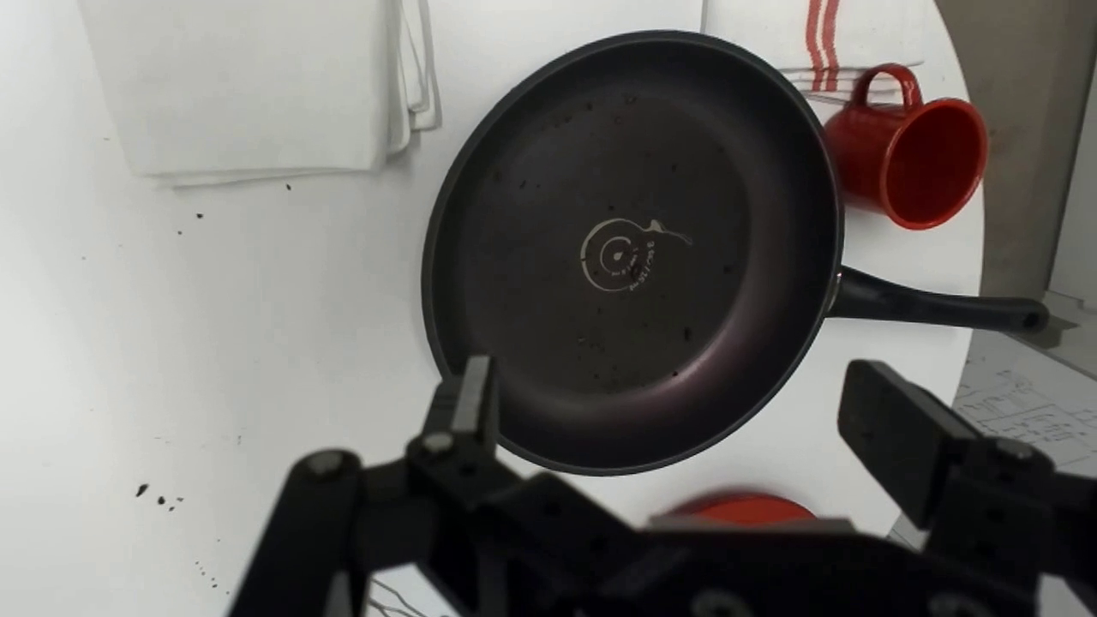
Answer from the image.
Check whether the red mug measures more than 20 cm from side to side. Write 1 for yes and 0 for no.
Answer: 0
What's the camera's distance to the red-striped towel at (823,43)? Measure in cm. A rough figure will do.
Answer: Close to 47 cm.
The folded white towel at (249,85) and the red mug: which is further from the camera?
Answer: I think the red mug.
